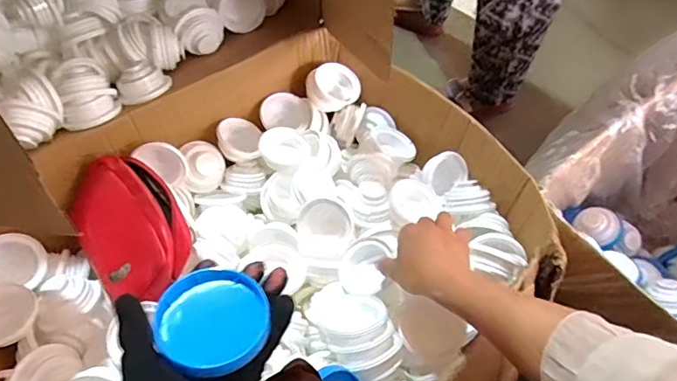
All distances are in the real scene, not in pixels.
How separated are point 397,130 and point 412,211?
16.2 cm

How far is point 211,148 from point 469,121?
0.358 metres

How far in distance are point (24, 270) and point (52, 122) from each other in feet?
0.599

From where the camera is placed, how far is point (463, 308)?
0.449 meters

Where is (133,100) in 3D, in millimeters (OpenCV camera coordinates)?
(-271, -118, 651)

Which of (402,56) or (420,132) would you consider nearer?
(420,132)

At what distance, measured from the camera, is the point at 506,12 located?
899mm

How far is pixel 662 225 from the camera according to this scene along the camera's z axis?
88.8 centimetres

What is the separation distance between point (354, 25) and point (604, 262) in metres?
0.415

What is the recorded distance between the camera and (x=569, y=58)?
4.838 ft

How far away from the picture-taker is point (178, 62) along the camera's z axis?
70.1 cm

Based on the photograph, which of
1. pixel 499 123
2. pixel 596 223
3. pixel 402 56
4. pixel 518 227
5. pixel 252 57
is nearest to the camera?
pixel 518 227

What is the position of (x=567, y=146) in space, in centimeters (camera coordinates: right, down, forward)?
(32.6, -6.3, 71.2)

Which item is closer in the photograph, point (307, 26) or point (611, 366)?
point (611, 366)

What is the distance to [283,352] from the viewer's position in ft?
1.856

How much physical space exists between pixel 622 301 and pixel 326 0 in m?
0.539

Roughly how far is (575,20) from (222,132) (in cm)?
113.5

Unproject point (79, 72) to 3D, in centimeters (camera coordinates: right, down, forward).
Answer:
(-33.2, -15.1, 62.9)

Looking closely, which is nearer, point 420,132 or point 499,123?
point 420,132

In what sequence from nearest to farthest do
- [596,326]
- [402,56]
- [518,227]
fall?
[596,326] → [518,227] → [402,56]

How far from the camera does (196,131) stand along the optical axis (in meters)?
0.713

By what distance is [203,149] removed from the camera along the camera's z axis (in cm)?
68.5

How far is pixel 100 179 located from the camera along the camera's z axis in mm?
607
